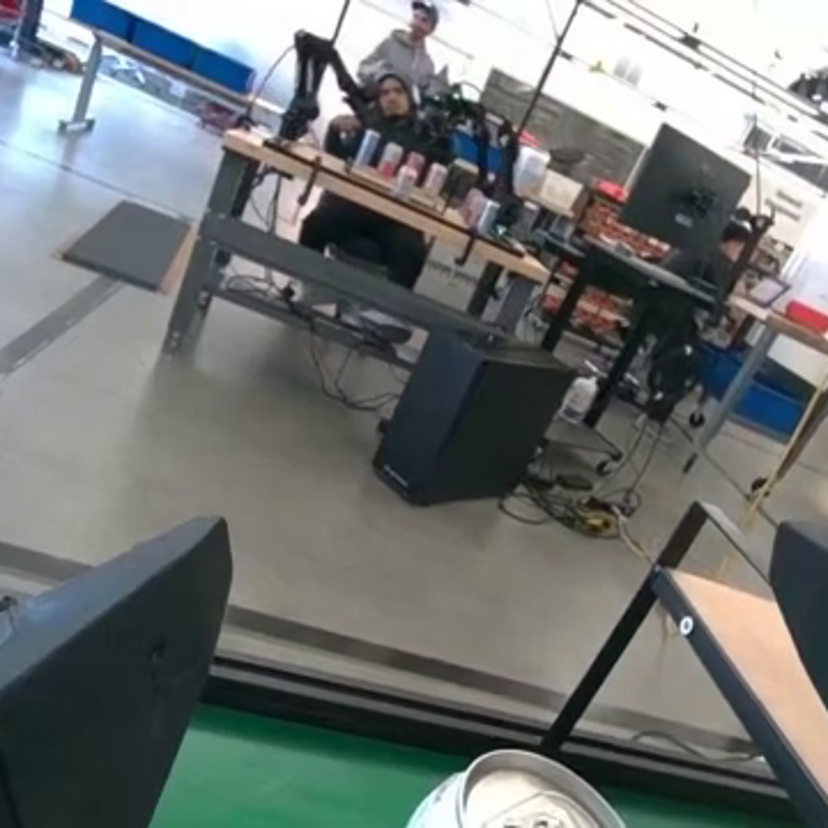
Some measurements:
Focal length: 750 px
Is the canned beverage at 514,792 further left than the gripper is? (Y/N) N
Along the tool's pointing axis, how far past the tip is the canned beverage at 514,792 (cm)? 18.1 centimeters
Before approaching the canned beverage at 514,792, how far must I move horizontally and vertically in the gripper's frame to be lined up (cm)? 2.7 centimeters right / 23.7 centimeters down
